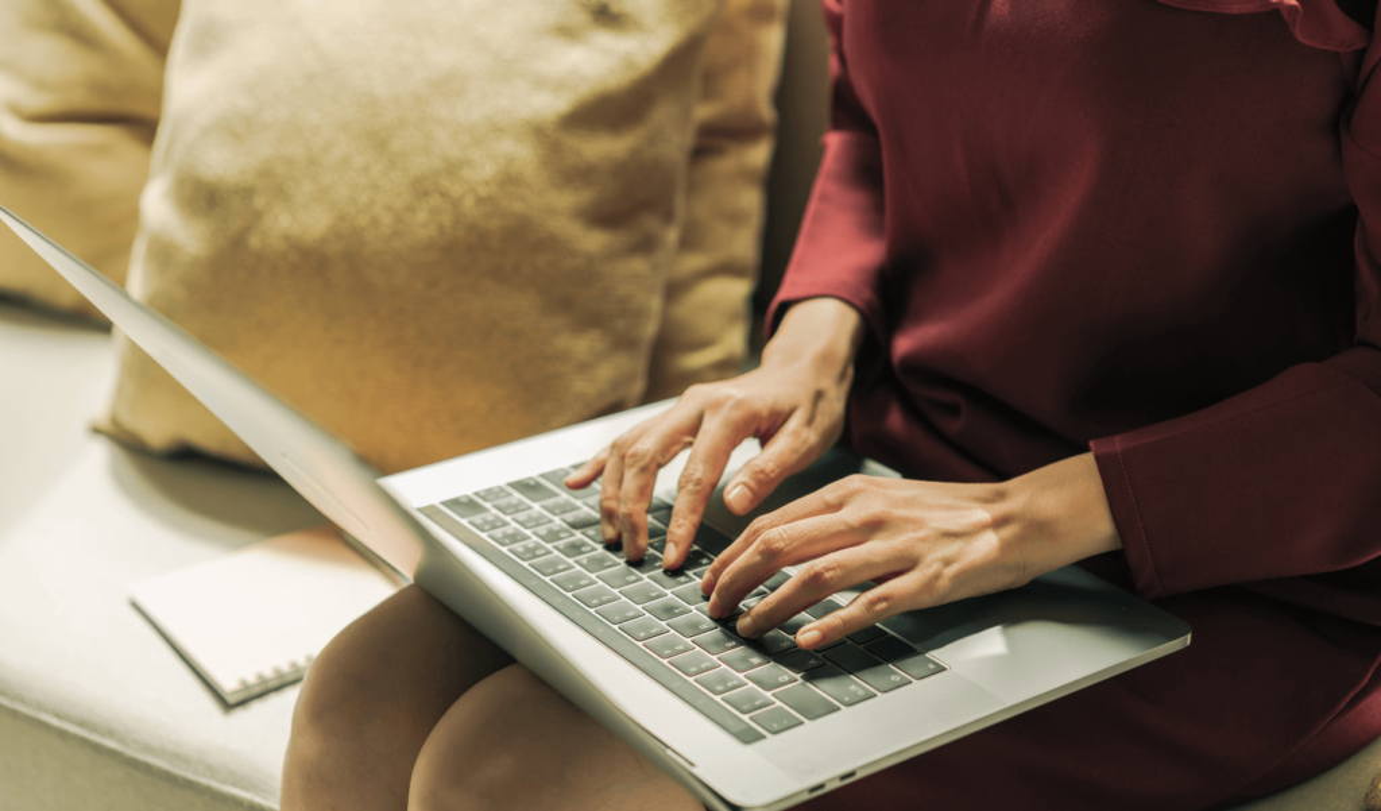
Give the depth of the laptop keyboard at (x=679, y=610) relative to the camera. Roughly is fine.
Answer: The laptop keyboard at (x=679, y=610) sits about 728 mm away.
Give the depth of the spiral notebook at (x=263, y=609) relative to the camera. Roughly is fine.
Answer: 1005 mm or so.
